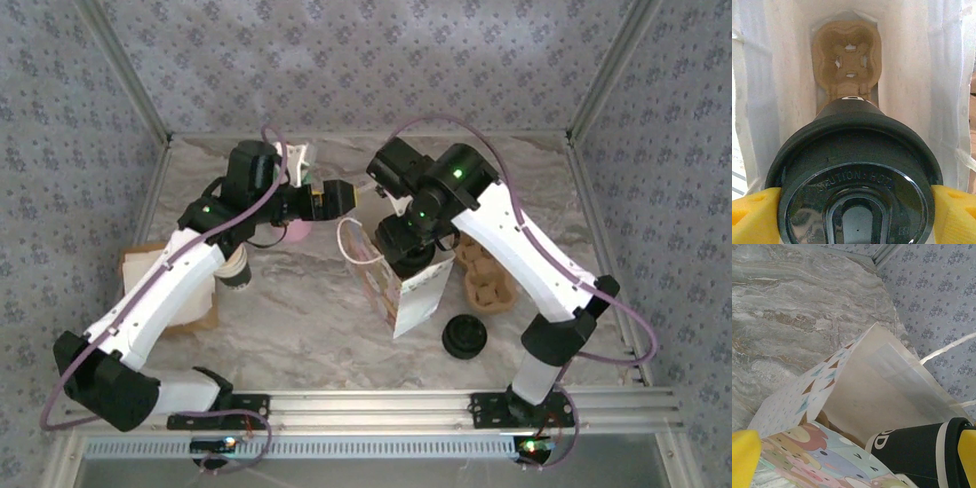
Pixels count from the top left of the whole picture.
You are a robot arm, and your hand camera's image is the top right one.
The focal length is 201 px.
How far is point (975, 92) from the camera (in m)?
0.34
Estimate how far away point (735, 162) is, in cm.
37.3
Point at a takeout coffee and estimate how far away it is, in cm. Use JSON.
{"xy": [855, 152], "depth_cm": 7.5}
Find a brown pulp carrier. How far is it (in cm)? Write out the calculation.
Location: (845, 55)
Opposite edges: (813, 68), (881, 62)
Apparent span = √((881 − 813)² + (68 − 62)²) = 68 px
Actual span ≈ 10.1 cm
Depth = focal length × actual span ÷ apparent span = 201 × 10.1 ÷ 68 = 29.9 cm
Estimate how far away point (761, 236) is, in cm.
7.1
